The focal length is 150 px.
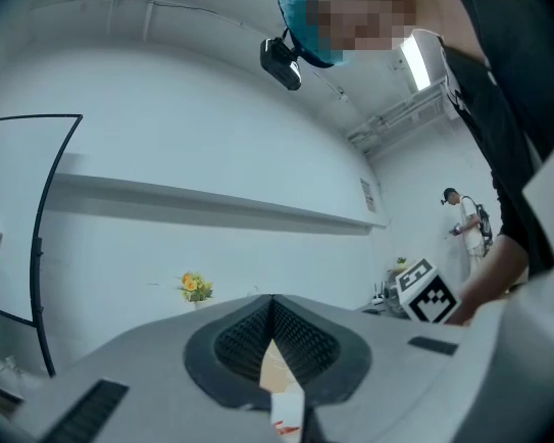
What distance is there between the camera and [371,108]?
182.0 centimetres

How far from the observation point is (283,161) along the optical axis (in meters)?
1.210

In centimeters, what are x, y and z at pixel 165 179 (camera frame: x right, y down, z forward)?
(-57.3, -21.9, 67.0)

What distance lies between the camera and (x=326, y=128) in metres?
1.939

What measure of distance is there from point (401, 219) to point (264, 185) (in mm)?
2495

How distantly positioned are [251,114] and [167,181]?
911 millimetres

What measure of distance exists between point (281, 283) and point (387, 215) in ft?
7.888

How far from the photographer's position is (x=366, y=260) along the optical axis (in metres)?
1.945

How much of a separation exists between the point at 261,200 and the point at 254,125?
0.671 m

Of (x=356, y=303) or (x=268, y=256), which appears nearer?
(x=268, y=256)

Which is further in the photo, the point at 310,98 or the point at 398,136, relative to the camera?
the point at 398,136

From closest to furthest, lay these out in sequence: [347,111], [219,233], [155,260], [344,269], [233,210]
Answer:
[155,260] < [219,233] < [233,210] < [344,269] < [347,111]

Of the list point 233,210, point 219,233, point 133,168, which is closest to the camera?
point 133,168

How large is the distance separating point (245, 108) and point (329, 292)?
1.831m

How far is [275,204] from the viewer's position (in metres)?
1.072

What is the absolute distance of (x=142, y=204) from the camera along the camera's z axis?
0.688 m

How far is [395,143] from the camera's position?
2273mm

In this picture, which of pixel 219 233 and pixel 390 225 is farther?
pixel 390 225

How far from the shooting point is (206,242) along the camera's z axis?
2.845ft

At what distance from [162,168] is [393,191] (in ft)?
10.348

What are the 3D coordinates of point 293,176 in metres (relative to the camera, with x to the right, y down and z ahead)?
(0.137, -0.376, 1.240)

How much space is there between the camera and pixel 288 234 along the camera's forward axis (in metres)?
1.245

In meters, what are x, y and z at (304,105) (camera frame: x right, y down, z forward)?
(0.383, -1.544, 1.755)
